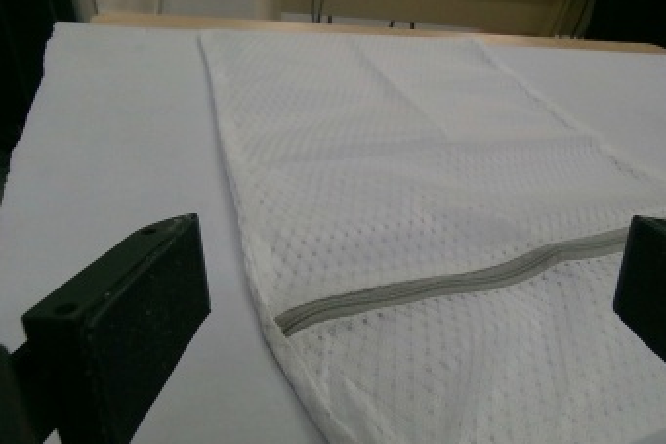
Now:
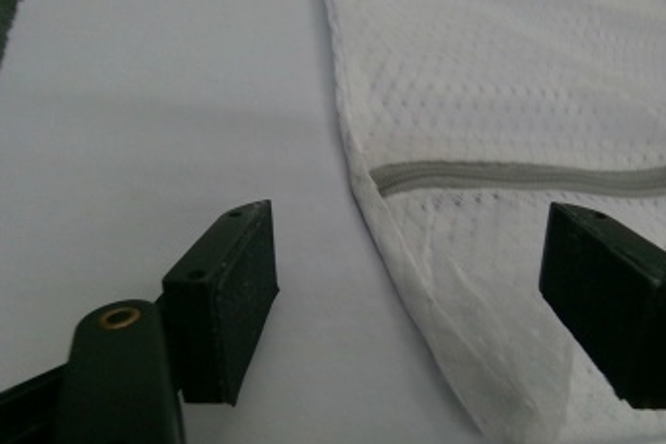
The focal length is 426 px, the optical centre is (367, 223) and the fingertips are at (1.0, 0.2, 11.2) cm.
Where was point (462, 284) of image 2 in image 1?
[352, 395]
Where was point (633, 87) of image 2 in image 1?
[488, 197]
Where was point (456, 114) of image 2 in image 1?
[342, 255]
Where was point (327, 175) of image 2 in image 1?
[244, 329]
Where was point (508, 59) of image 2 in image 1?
[380, 202]
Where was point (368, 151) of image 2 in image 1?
[272, 302]
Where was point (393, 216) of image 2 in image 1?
[296, 350]
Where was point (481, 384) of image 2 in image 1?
out of view
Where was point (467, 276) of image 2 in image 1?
[357, 387]
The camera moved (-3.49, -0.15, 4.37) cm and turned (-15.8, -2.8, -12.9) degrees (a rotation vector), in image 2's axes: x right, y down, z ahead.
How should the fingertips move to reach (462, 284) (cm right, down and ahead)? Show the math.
In image 1: (352, 395)
Lens distortion: small
Without the rotation = (352, 395) rotated by (15.8, 2.8, 12.9) degrees = (350, 265)
Parallax in x = 350 - 462 = -112 px
Pixels from centre = 350 - 367 = -17 px
Depth = (focal length * move right - pixels from centre * move ahead) / parallax = (426 * (-3.49) - (-17) * 4.37) / (-112) = (-1486.74 - (-74.29)) / (-112) = -1412.45 / (-112) = 12.6 cm
Right of the camera = (x - centre x) * depth / focal length = (462 - 367) * 12.6 / 426 = 2.8 cm
Down from the camera = (y - centre y) * depth / focal length = (284 - 223) * 12.6 / 426 = 1.8 cm
Offset = (right, down, depth) - fingertips = (2.8, 1.8, 12.6) - (1.0, 0.2, 11.2) = (1.8, 1.6, 1.4) cm
Between the fingers? no
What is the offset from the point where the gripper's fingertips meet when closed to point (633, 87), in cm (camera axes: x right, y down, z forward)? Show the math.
In image 1: (488, 197)
Lens distortion: small
Without the rotation = (488, 197) rotated by (15.8, 2.8, 12.9) degrees = (534, 106)
Parallax in x = 534 - 633 = -99 px
Pixels from centre = 534 - 367 = 167 px
Depth = (focal length * move right - pixels from centre * move ahead) / parallax = (426 * (-3.49) - 167 * 4.37) / (-99) = (-1486.74 - 729.79) / (-99) = -2216.53 / (-99) = 22.4 cm
Right of the camera ~ 14.2 cm
Down from the camera ~ -7.3 cm
Offset = (right, down, depth) - fingertips = (14.2, -7.3, 22.4) - (1.0, 0.2, 11.2) = (13.2, -7.5, 11.2) cm
Between the fingers? no
